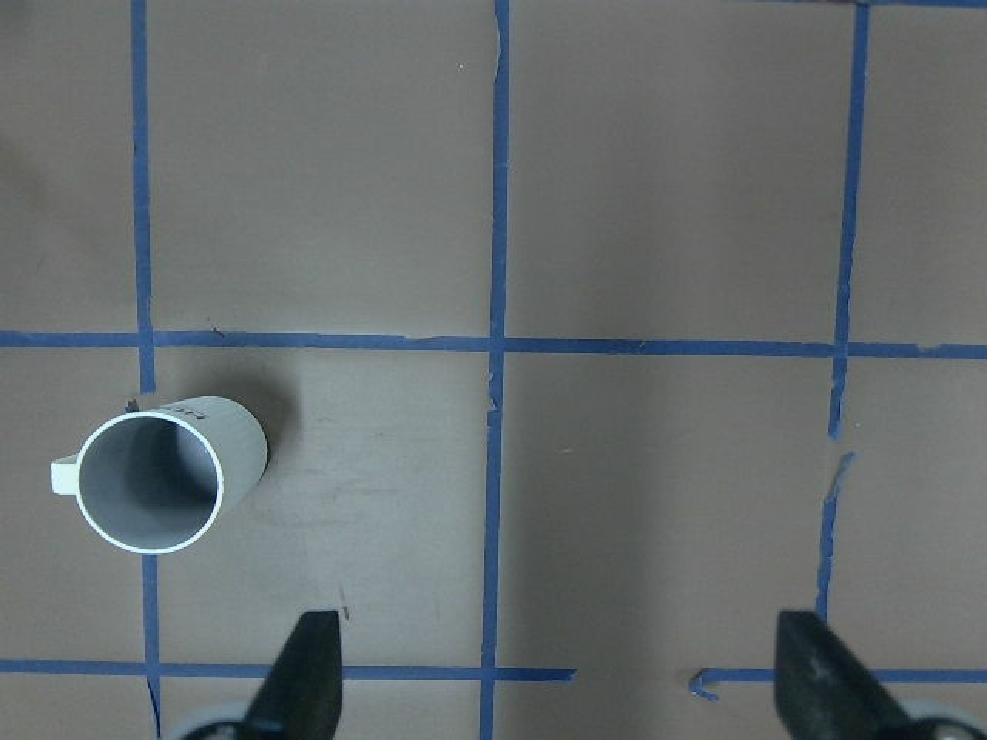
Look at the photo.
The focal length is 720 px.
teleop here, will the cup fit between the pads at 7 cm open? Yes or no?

No.

